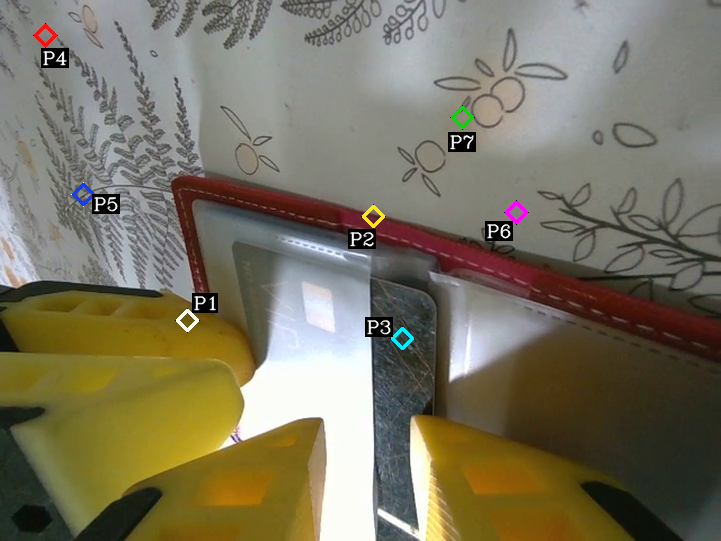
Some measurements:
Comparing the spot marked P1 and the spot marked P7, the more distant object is the spot marked P1.
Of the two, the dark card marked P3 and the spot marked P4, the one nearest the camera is the dark card marked P3.
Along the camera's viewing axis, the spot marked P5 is 0.189m out.
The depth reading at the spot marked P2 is 0.089m.
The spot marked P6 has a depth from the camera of 0.071m.
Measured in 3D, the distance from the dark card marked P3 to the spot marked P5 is 0.171m.
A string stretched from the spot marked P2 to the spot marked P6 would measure 0.029m.
